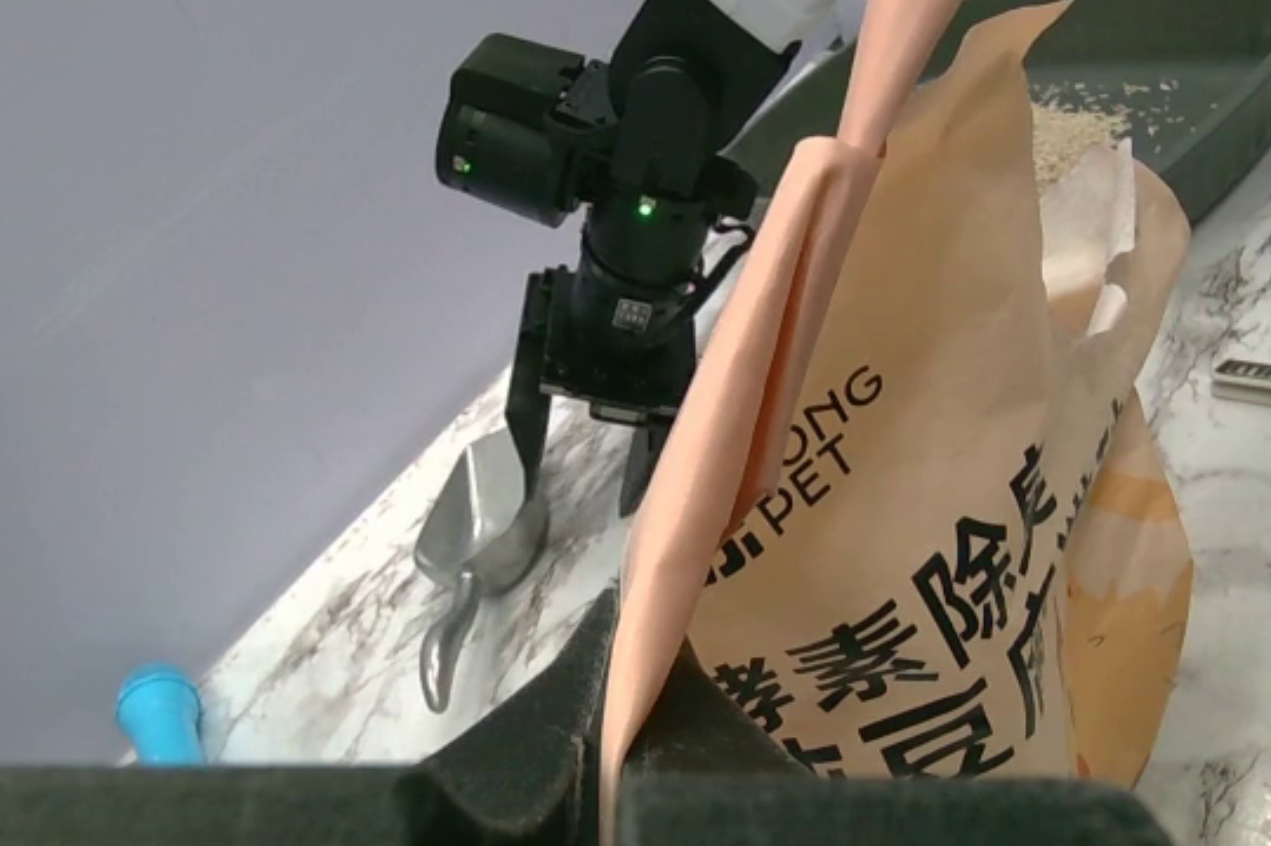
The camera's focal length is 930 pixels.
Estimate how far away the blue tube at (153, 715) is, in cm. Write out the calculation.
Actual span: about 5.2 cm
Endpoints: (116, 715), (199, 715)
Apparent span = 199 - 116 = 83 px
Depth = focal length * actual span / apparent span = 930 * 5.2 / 83 = 58.3 cm
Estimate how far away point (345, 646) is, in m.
0.598
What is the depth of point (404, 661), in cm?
55.9
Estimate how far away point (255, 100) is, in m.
0.618
